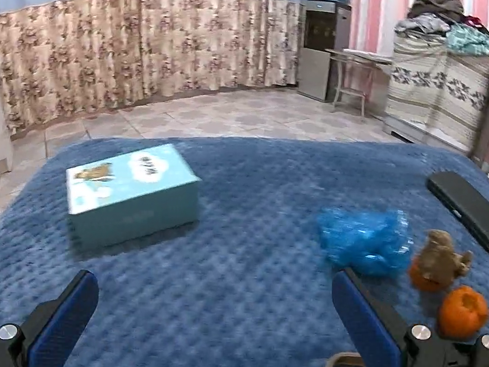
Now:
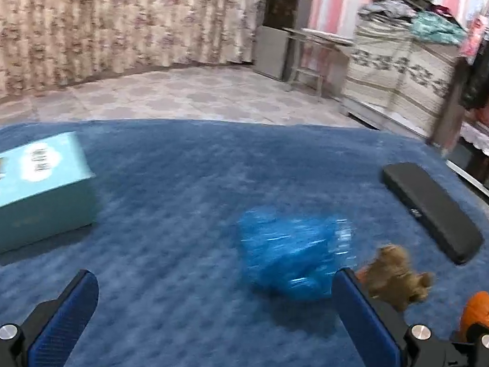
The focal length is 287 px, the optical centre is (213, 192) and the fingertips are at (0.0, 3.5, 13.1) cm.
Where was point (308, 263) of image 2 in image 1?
[377, 243]
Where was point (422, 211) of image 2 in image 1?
[461, 211]
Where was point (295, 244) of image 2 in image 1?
[366, 229]
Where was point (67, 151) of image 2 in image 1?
[173, 158]
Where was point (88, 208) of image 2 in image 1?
[193, 207]
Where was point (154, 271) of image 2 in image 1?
[251, 258]
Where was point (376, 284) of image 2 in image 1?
[426, 263]
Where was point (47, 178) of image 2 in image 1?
[159, 180]
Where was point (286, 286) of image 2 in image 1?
[362, 261]
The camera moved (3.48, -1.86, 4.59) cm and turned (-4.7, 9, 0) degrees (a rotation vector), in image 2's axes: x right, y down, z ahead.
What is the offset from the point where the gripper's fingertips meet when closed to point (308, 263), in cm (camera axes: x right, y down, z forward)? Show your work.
Match in image 1: (377, 243)
Lens distortion: too large to triangulate
Depth by eye ≈ 15.1 cm
Right of the camera ≈ 5.3 cm
Down from the camera ≈ 3.9 cm
Offset = (right, down, depth) - fingertips = (5.3, 3.9, 15.1) - (0.0, 3.5, 13.1) = (5.3, 0.4, 2.0) cm
If I closed now, would that point be between the fingertips? no
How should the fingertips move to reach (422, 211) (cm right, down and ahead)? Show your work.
Match in image 1: (461, 211)
Lens distortion: too large to triangulate
Depth by eye ≈ 24.7 cm
Right of the camera ≈ 22.3 cm
Down from the camera ≈ 2.0 cm
Offset = (right, down, depth) - fingertips = (22.3, 2.0, 24.7) - (0.0, 3.5, 13.1) = (22.3, -1.5, 11.6) cm
If I closed now, would that point be between the fingertips? no
